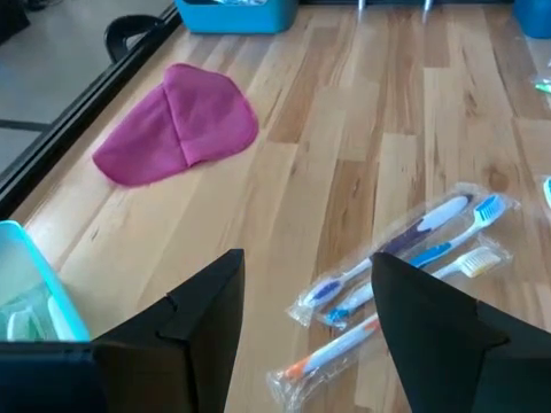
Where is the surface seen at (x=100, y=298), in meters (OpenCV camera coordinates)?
(-0.145, 0.076, 0.305)

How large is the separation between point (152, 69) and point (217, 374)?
1.856ft

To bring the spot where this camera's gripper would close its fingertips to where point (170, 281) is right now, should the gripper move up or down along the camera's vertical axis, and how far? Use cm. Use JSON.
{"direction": "down", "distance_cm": 4.3}

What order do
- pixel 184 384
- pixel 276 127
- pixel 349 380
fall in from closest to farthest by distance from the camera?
pixel 184 384, pixel 349 380, pixel 276 127

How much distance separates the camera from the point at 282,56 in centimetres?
54.4

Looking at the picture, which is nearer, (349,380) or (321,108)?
(349,380)

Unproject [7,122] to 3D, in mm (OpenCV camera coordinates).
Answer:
(-1646, -519, 2262)

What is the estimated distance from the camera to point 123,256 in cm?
33.2

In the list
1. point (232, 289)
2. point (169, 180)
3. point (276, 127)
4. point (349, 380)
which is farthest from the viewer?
point (276, 127)

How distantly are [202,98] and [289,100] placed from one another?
11.0 cm

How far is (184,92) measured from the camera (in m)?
0.47

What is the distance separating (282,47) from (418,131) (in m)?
0.27

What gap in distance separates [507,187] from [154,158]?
0.36 metres

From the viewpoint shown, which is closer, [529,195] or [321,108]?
[529,195]

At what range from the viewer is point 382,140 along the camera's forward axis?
1.311 feet

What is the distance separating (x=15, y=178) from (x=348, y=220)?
354mm

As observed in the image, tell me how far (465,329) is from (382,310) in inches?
1.36

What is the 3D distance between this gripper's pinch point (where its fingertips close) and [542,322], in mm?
236

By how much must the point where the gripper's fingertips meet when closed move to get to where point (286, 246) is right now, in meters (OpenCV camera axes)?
(-0.001, 0.014, 0.213)

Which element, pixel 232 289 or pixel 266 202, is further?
pixel 266 202

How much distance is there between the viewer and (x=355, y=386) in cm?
24.1

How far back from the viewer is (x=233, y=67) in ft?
1.77

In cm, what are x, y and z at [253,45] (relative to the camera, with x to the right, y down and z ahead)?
(-3.5, -25.1, 57.8)

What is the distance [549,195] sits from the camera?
31.6 cm

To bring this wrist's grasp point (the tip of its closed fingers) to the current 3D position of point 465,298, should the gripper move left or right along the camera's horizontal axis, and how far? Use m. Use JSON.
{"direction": "right", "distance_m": 0.029}

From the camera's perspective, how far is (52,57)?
9.158 ft

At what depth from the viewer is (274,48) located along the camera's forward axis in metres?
0.56
